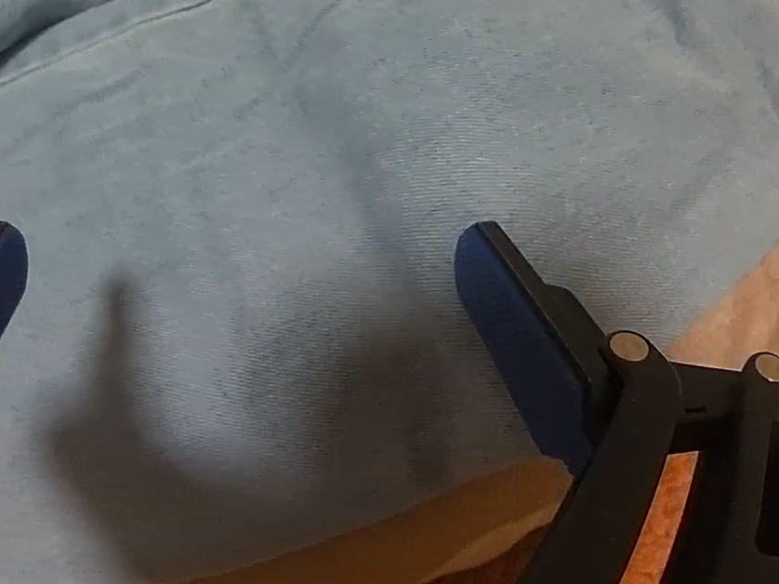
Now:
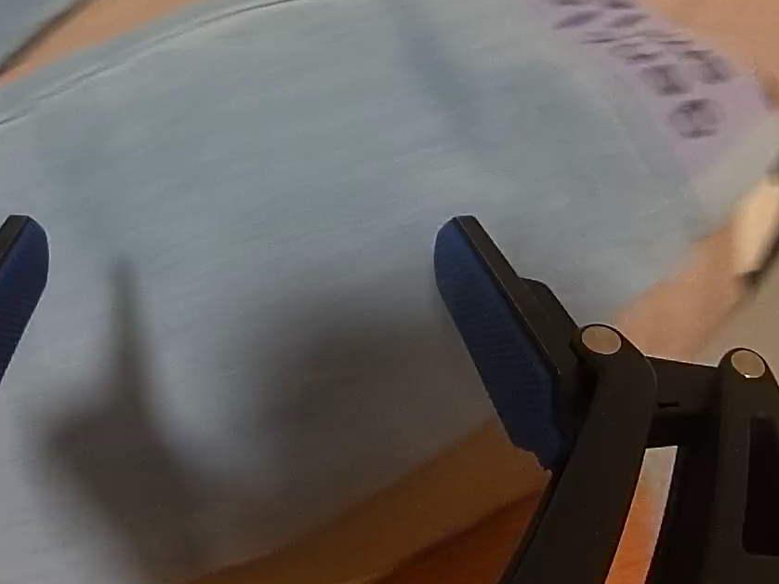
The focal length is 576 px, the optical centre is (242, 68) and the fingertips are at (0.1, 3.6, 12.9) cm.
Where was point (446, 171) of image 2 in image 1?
[659, 64]
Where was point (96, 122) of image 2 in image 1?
[305, 6]
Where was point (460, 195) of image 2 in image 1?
[674, 85]
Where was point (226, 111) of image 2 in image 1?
out of view
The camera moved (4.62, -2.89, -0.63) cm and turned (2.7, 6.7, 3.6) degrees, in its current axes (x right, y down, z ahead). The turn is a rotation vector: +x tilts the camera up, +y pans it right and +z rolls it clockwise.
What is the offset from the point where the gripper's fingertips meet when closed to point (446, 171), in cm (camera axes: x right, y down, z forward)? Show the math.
Same point in image 1: (659, 64)
Lens distortion: too large to triangulate
Depth ≈ 14.6 cm
Right of the camera ≈ 5.5 cm
Down from the camera ≈ 2.8 cm
From the fingertips = (right, down, depth) − fingertips = (5.5, 2.8, 14.6) − (0.1, 3.6, 12.9) = (5.4, -0.8, 1.7) cm
Is that point where the fingertips would close? no
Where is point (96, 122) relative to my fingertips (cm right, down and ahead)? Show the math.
Same point in image 1: (305, 6)
Lens distortion: small
Without the rotation = (305, 6) rotated by (-2.7, -6.7, -3.6) degrees = (234, 32)
Parallax in x = 234 − 96 = 138 px
Pixels from centre = 234 − 242 = -8 px
Depth = (focal length × move right − pixels from centre × move ahead) ÷ parallax = (576 × 4.62 − (-8) × (-0.63)) ÷ 138 = (2661.12 − 5.04) ÷ 138 = 2656.08 ÷ 138 = 19.2 cm
Right of the camera = (x − centre x) × depth ÷ focal length = (96 − 242) × 19.2 ÷ 576 = -4.9 cm
Down from the camera = (y − centre y) × depth ÷ focal length = (122 − 68) × 19.2 ÷ 576 = 1.8 cm
From the fingertips = (right, down, depth) − fingertips = (-4.9, 1.8, 19.2) − (0.1, 3.6, 12.9) = (-5.0, -1.8, 6.3) cm
Is that point where the fingertips would close? no
